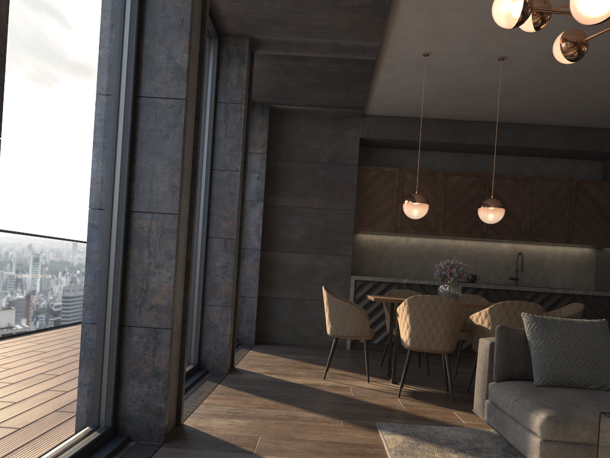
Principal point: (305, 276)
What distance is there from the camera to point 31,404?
6.53ft

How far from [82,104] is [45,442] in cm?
141

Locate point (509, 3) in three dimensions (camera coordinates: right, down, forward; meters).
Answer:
(0.98, -1.31, 2.52)

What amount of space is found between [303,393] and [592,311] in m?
4.49

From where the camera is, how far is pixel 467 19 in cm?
423

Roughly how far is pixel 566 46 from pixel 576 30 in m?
0.11

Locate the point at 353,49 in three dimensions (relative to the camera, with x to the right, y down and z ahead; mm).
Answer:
(443, -2077, 4797)

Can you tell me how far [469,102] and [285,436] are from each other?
4.75 metres

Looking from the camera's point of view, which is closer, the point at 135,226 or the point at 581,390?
the point at 135,226

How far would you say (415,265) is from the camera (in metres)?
7.33

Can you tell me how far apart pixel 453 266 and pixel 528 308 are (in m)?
0.92

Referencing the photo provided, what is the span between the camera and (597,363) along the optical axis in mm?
3027

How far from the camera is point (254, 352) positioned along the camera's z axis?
239 inches

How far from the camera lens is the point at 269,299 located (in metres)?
6.90

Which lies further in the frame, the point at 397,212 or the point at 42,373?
the point at 397,212

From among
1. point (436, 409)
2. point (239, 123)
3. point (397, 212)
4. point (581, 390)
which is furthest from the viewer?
point (397, 212)

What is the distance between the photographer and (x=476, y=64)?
16.7 feet

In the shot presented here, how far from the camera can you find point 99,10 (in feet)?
7.70

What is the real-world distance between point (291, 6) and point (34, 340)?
3.29 metres

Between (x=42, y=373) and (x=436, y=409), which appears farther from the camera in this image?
(x=436, y=409)

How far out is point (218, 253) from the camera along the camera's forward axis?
4666 mm

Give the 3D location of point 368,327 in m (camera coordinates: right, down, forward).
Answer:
(0.56, 0.45, 4.67)

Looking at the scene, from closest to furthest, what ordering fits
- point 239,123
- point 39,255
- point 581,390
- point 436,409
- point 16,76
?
1. point 16,76
2. point 39,255
3. point 581,390
4. point 436,409
5. point 239,123
